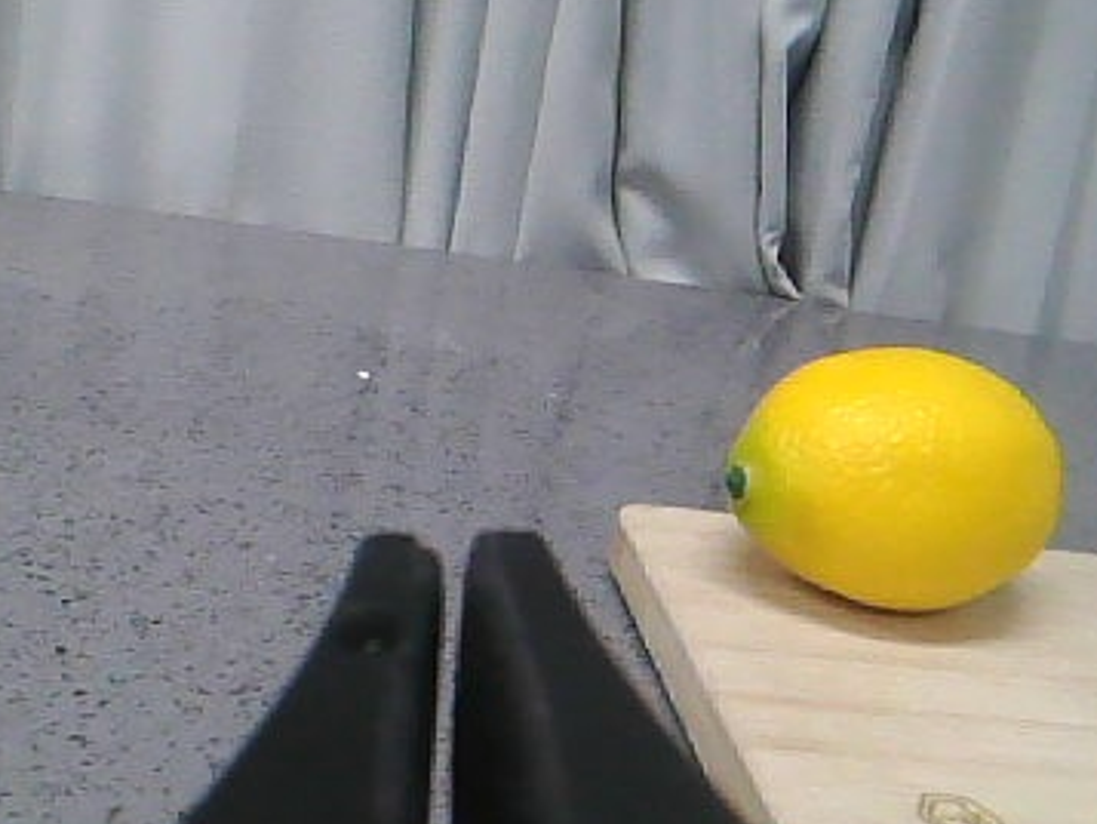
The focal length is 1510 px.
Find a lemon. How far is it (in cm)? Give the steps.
Position in the image: (895, 471)
Opposite edges: (760, 406), (1043, 548)
Size in pixels = √((1043 − 760)² + (548 − 406)²) = 317 px
Real size ≈ 7.7 cm
Depth = focal length × real size ÷ size in pixels = 1510 × 7.7 ÷ 317 = 36.7 cm
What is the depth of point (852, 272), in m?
0.779
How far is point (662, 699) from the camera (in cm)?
36.0
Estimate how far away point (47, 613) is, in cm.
36.2
